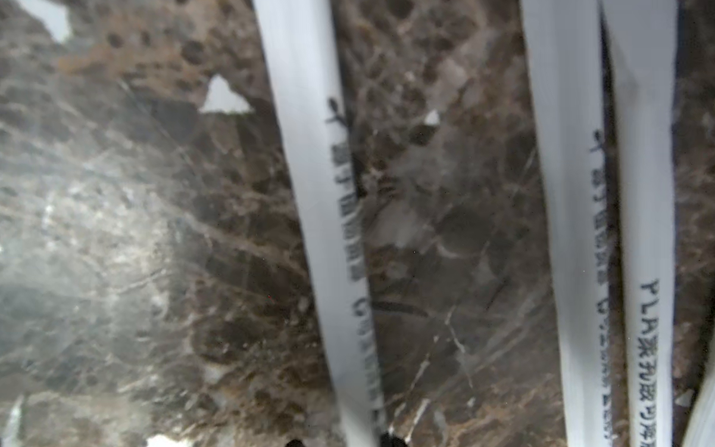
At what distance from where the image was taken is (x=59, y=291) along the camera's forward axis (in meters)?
0.077

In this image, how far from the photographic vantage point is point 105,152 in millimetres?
69

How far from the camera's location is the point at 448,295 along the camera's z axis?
0.095 metres

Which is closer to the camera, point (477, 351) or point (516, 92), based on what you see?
point (516, 92)

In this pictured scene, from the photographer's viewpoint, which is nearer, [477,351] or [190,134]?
[190,134]

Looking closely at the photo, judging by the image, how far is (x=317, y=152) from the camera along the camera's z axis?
0.248 ft

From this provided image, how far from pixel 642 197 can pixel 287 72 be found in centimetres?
7.9

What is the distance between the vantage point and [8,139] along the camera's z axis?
0.215 ft

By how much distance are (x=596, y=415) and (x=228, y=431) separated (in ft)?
0.330

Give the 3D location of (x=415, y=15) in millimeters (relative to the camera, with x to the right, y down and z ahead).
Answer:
(10, -34, 70)

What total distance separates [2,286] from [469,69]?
3.84 inches

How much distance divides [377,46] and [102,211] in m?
0.058

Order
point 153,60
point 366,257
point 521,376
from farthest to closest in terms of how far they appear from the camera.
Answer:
point 521,376
point 366,257
point 153,60

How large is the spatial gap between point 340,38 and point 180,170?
36 mm

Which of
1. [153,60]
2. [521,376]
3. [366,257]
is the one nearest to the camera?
[153,60]

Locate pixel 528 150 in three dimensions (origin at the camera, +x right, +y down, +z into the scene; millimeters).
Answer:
(35, -14, 84)

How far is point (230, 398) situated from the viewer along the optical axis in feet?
0.309

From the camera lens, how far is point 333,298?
89mm

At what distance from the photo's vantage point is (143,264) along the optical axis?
0.078 m

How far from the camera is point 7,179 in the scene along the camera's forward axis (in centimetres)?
6.8

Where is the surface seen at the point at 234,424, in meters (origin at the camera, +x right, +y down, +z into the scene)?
(-0.030, 0.046, 0.097)
